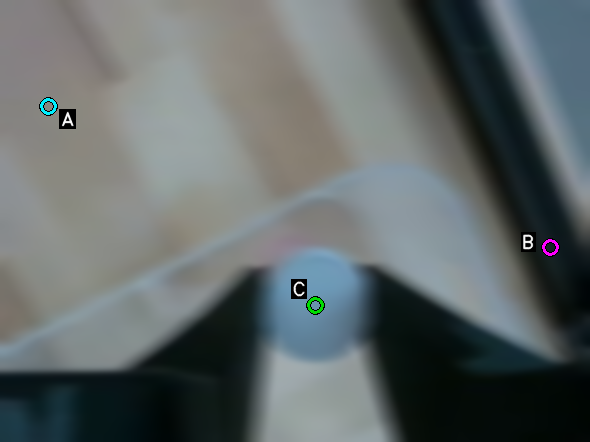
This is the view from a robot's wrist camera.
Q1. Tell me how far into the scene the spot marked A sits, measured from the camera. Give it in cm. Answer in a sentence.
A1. The z-distance from the camera to the spot marked A is 16.9 cm.

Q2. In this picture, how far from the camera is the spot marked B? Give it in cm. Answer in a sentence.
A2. Relative to the camera, the spot marked B sits at a depth of 18.3 cm.

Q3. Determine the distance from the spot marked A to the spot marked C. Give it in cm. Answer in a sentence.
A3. A string stretched from the spot marked A to the spot marked C would measure 15.2 cm.

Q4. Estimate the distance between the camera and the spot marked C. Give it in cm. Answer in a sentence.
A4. By my estimate, the spot marked C is 9.3 cm from the camera.

